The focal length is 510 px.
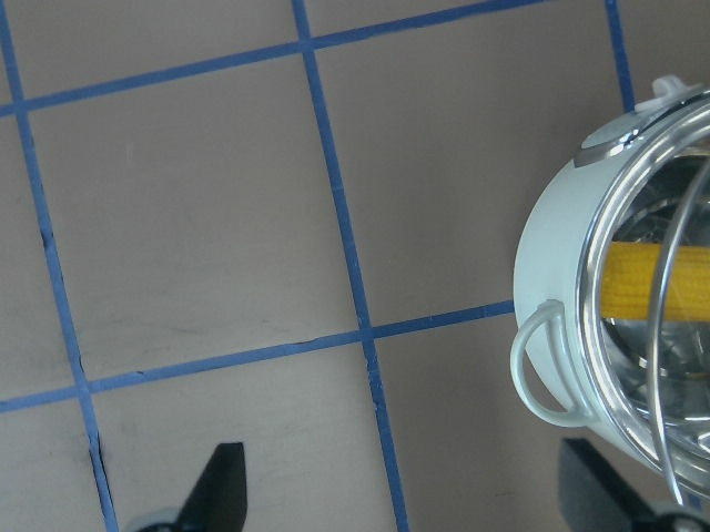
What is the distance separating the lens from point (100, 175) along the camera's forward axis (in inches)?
16.52

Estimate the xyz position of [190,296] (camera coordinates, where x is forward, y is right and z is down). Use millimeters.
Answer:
(421, -139, 26)

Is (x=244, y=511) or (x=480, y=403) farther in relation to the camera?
(x=480, y=403)

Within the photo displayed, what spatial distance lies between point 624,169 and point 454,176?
152 millimetres

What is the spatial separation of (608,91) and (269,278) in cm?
31.0

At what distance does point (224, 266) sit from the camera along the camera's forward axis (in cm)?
41.9

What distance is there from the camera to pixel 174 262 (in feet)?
1.38

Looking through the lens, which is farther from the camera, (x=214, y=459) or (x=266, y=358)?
(x=266, y=358)

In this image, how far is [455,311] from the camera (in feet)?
1.36

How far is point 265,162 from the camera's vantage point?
16.37 inches

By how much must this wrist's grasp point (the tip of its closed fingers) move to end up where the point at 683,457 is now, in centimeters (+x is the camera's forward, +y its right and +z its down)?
(12.1, 16.7, 4.8)

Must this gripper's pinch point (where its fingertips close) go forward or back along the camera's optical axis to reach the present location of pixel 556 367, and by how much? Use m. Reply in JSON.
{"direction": "forward", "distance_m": 0.156}

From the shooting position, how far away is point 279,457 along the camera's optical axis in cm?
42.3

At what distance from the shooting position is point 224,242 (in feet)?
1.37

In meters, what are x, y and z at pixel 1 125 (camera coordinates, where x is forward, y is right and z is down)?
(0.421, -0.295, -0.115)

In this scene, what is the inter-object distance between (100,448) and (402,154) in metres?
0.35

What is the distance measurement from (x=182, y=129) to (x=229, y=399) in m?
0.23

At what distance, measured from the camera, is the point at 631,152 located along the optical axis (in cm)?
27.8

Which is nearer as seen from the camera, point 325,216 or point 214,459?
point 214,459

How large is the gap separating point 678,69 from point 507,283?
0.22 metres

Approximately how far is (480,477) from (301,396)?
0.16 metres

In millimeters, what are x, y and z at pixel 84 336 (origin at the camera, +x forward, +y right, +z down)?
(424, -228, 59)

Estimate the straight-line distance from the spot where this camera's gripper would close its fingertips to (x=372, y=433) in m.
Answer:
0.27

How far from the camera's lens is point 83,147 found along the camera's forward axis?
0.42m

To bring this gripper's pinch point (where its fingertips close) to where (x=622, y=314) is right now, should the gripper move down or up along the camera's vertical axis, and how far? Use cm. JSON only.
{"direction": "up", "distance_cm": 2.7}
